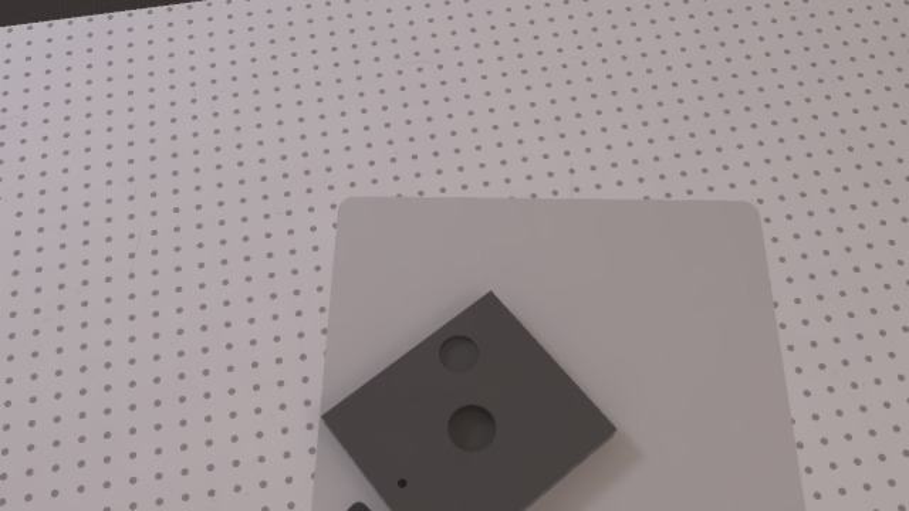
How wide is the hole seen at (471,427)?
3.2 cm.

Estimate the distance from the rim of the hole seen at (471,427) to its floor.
1.2 cm.

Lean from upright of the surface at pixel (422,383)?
90 degrees.

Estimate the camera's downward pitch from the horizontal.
63 degrees.

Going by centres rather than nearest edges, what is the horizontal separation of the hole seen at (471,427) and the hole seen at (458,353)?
5.3 cm.

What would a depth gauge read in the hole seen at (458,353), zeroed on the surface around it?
0.5 cm.

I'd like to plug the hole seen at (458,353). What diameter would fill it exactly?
2.7 cm.

